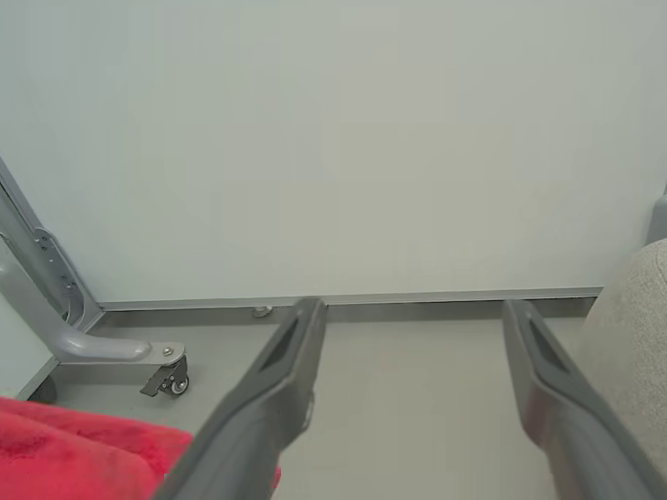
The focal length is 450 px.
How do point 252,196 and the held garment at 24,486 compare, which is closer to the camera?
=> the held garment at 24,486
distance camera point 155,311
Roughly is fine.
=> 96cm
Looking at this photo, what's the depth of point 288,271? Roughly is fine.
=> 74cm
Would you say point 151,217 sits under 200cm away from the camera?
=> yes
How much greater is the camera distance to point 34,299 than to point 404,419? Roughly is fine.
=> 10cm
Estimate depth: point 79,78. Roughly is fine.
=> 63cm
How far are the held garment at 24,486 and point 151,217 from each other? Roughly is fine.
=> 60cm
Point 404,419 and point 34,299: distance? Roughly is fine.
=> 57cm
